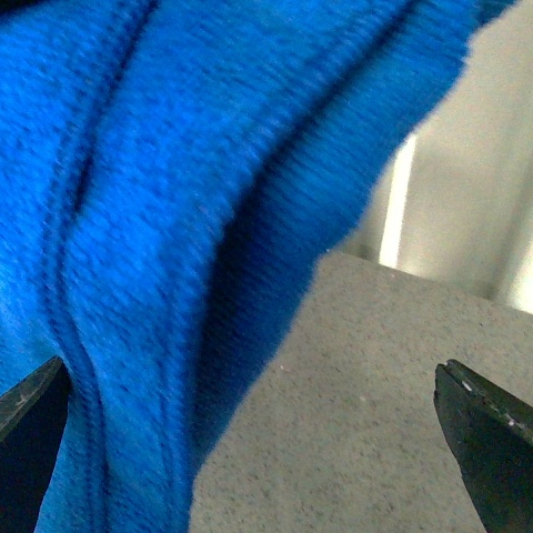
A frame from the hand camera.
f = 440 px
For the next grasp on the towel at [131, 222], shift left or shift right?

Left.

